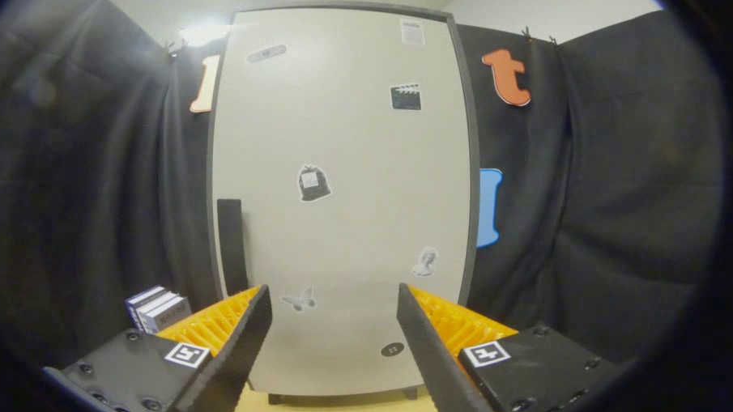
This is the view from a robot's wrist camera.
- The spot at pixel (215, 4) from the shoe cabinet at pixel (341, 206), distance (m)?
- 2.227 metres
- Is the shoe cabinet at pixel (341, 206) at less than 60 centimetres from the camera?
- Yes
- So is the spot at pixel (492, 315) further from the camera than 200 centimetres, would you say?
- No
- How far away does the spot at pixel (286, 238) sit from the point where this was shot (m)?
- 0.302 metres
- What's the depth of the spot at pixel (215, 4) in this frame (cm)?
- 117.0 centimetres
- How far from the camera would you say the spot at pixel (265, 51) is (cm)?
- 27.2 centimetres
